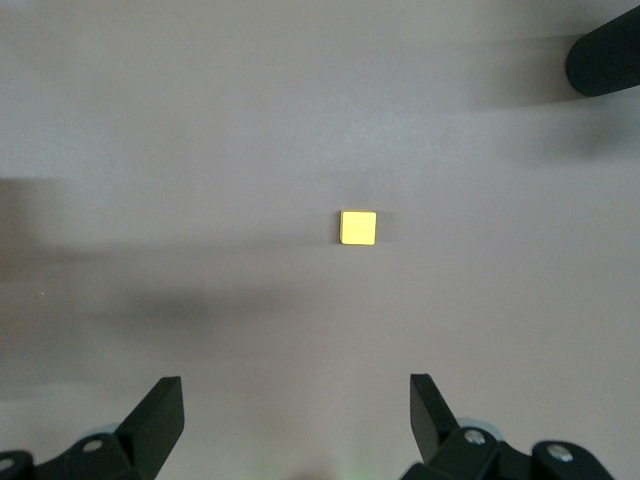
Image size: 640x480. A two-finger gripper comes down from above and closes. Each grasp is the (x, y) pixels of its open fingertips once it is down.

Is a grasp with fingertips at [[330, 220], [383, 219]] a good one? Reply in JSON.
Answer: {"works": true}

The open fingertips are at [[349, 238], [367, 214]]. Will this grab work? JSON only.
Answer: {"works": false, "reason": "too_narrow"}

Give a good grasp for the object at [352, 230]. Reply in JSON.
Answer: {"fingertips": [[334, 225], [378, 226]]}

